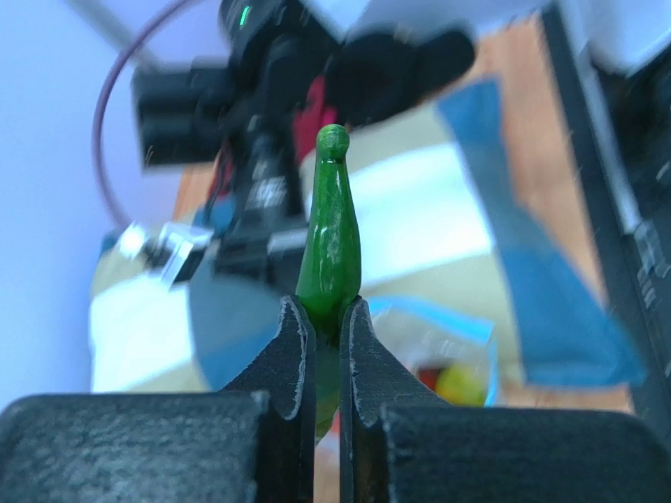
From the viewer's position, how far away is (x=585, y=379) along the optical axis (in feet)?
1.45

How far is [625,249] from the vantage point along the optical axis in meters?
0.52

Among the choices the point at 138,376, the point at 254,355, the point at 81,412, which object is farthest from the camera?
the point at 138,376

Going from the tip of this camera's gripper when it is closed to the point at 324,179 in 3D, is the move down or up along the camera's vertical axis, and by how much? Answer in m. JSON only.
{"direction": "up", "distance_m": 0.040}

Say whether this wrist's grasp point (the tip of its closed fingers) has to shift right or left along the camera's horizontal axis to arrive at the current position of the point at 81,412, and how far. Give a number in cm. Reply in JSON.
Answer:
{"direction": "left", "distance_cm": 1.7}

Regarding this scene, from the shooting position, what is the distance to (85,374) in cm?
66.9

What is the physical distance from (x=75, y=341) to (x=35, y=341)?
0.06 metres

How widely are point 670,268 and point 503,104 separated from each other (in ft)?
1.07

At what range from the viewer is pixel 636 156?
0.56m

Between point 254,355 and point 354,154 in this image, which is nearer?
point 254,355

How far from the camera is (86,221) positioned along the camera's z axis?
717mm

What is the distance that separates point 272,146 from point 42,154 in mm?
525

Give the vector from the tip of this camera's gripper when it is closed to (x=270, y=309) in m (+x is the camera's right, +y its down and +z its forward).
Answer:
(-0.071, 0.044, 0.359)

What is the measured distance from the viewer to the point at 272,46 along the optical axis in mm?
281

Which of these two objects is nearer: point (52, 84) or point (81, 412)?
point (81, 412)

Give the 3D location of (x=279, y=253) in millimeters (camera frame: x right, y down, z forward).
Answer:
(-41, 1, 331)

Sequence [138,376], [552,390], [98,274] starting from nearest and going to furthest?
1. [552,390]
2. [138,376]
3. [98,274]

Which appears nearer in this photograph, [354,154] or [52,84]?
[354,154]

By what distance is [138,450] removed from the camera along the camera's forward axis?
0.03 m

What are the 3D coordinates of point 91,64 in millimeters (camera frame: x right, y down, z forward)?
(-420, -322, 775)

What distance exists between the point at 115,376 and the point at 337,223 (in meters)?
0.56

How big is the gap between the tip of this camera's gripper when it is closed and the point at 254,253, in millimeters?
195

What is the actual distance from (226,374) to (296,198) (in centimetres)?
26.9

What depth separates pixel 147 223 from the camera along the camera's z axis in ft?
2.86

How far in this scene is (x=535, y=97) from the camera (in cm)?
66.3

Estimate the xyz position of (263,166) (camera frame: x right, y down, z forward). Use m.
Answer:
(-0.053, -0.062, 0.333)

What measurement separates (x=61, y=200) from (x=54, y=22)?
0.974 feet
